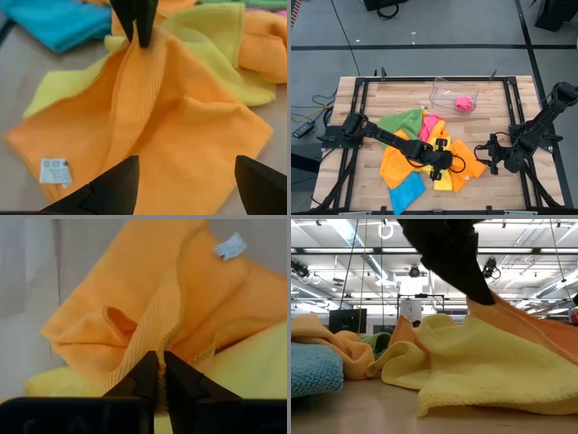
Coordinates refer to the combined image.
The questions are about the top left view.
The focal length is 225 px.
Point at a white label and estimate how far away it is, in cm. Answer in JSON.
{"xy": [54, 171], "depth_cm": 19.8}
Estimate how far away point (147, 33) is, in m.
0.20
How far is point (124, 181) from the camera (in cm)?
7.9
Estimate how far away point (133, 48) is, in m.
0.20
